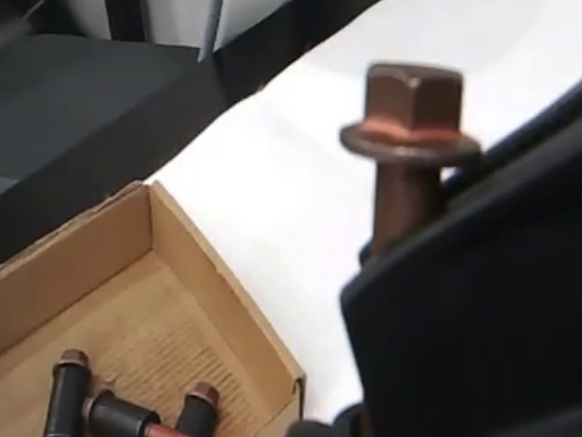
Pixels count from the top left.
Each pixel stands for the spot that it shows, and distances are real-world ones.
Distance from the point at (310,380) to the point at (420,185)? 303 mm
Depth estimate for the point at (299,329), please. 402 mm
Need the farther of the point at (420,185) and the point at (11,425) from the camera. The point at (11,425)
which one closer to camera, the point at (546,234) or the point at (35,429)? The point at (546,234)
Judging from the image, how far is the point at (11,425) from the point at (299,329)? 140 mm
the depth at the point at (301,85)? 541 mm
